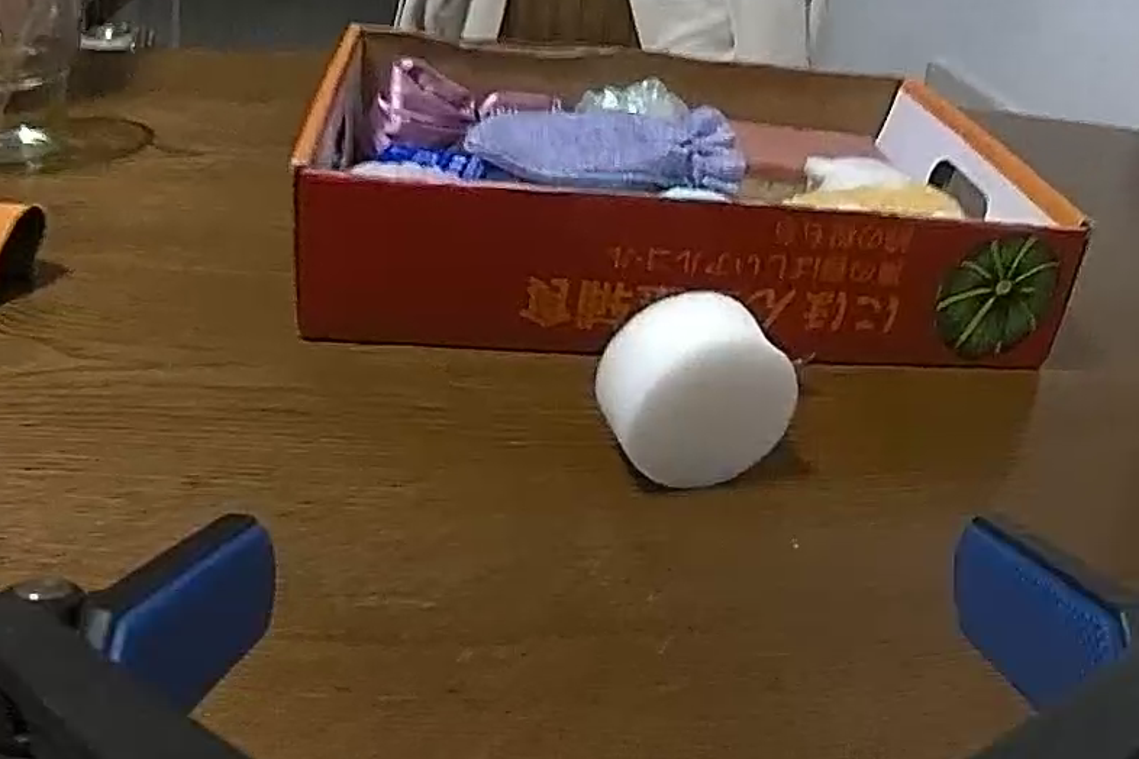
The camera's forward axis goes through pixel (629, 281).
Give the position of the white foam cylinder in the camera frame (x right, y down, z forward), in inches.
(0.9, 1.6, 13.2)
